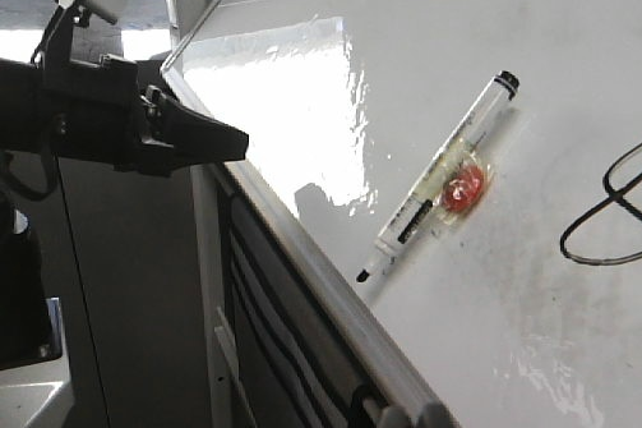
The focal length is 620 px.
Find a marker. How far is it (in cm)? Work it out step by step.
Pixel: (477, 123)
Opposite edges: (362, 281), (512, 75)
Apparent span = √((512 − 362)² + (281 − 75)²) = 255 px
Real span ≈ 14.3 cm
Depth = focal length × real span ÷ apparent span = 620 × 14.3 ÷ 255 = 34.8 cm
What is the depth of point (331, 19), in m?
0.588
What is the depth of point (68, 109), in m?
0.386
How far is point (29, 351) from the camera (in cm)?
46.3
